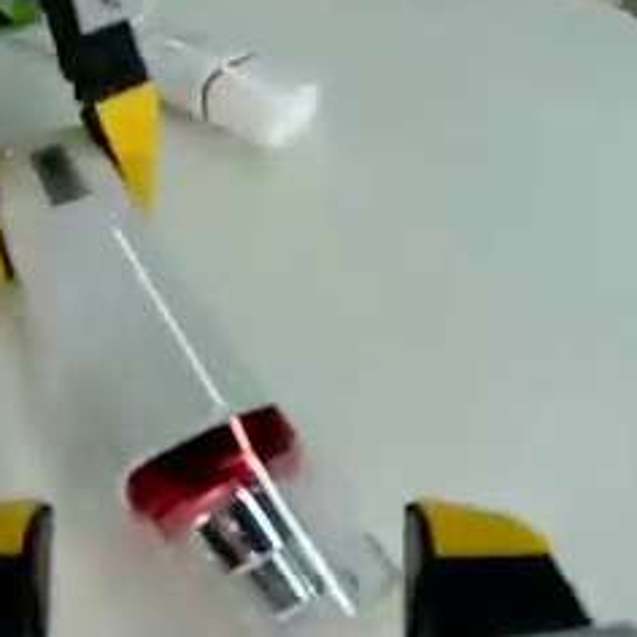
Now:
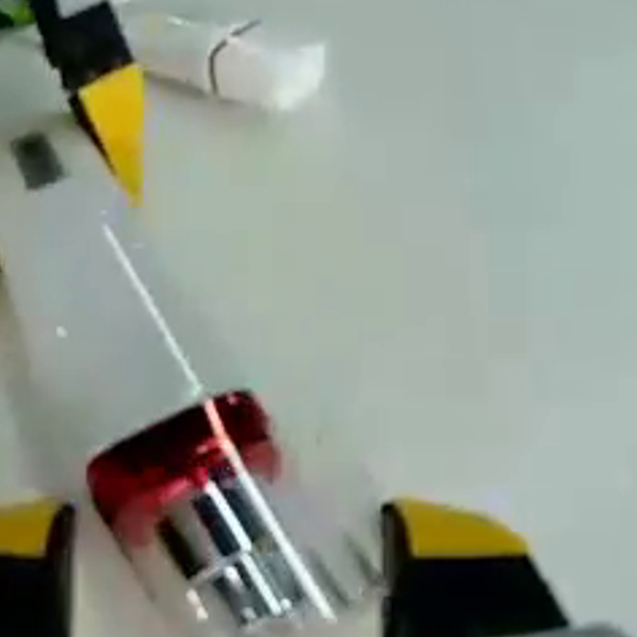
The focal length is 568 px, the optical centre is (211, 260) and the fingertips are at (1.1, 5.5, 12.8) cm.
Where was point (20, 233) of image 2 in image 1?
[40, 247]
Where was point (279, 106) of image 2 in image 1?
[270, 142]
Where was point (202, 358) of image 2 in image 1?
[223, 374]
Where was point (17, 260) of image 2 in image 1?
[35, 272]
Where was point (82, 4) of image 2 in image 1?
[102, 22]
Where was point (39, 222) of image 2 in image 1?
[61, 237]
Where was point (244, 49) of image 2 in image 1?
[239, 81]
